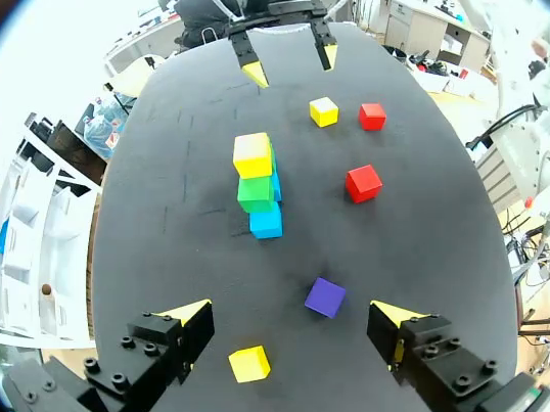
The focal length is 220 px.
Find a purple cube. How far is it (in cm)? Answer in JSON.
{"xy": [324, 300], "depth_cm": 18.9}
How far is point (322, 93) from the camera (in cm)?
32.3
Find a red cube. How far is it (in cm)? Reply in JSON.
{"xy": [372, 113], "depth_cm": 25.9}
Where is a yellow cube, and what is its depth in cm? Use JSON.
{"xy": [249, 363], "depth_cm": 17.4}
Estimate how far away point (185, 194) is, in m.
0.28
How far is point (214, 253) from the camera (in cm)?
24.5
